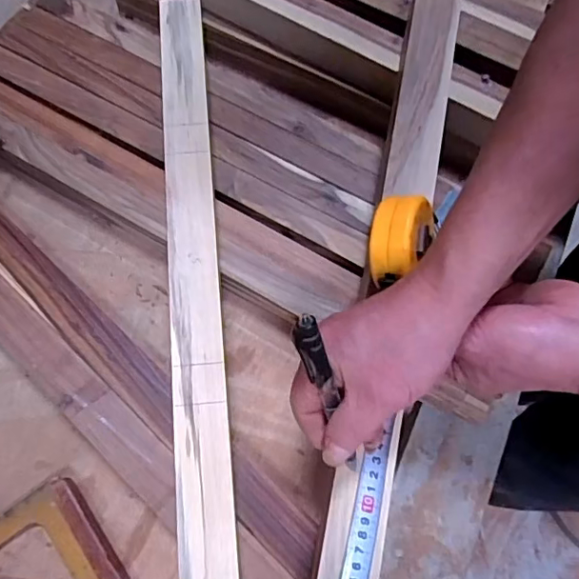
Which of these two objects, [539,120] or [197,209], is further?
[197,209]

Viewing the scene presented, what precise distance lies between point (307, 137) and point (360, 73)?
0.270 feet

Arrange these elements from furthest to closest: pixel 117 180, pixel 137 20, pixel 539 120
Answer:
pixel 137 20 → pixel 117 180 → pixel 539 120

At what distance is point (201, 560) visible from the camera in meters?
0.357

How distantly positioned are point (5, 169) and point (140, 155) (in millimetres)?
153

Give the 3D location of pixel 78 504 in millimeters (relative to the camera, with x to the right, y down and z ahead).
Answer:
(-168, 171, 412)

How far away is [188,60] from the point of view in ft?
1.623

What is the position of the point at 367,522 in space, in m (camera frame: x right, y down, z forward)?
(0.053, 0.159, 0.365)

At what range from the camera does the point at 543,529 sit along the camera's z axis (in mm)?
1122

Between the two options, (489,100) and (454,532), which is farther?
(489,100)

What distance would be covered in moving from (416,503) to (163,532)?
214 mm

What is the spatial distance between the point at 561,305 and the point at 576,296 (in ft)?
0.040

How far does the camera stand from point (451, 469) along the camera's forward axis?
471 millimetres

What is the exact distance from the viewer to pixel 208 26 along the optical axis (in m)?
0.571

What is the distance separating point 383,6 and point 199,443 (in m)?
0.454

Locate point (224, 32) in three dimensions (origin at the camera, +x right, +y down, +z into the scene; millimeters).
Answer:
(-71, -275, 571)

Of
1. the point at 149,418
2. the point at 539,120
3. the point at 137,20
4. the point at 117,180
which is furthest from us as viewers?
the point at 137,20

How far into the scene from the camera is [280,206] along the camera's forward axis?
1.639 ft

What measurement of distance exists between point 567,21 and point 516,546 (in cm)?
112.1

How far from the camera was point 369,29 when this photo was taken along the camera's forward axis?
0.528m

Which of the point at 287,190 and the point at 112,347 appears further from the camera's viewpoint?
the point at 287,190

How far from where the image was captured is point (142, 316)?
1.618 feet

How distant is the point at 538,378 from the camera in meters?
0.328
